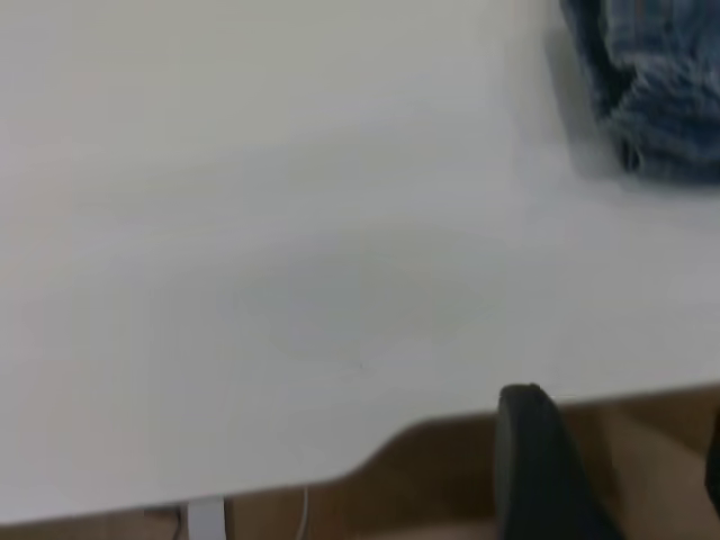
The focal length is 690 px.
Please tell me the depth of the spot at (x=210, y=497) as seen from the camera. 37.0 centimetres
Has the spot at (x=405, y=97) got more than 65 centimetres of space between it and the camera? No
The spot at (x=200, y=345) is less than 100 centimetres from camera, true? Yes
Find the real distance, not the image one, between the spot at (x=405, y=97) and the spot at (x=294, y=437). 24.1 centimetres
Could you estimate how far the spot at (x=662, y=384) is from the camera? 37.2 centimetres
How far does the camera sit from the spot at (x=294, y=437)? 37.3 centimetres
